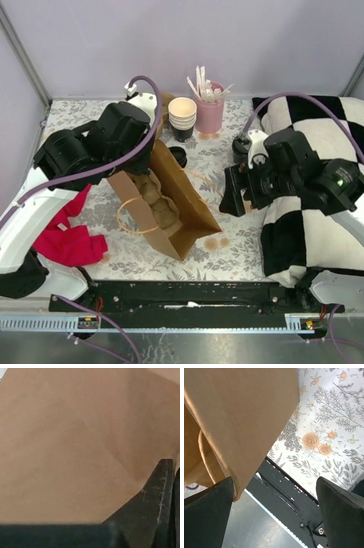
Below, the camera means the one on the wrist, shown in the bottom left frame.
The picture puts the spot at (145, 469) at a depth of 6.7 inches.
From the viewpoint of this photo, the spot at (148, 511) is 3.6 inches away.
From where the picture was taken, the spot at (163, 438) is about 6.0 inches away.
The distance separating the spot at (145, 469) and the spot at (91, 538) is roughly 5.4 inches.
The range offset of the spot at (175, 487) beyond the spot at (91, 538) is 3.0 inches.
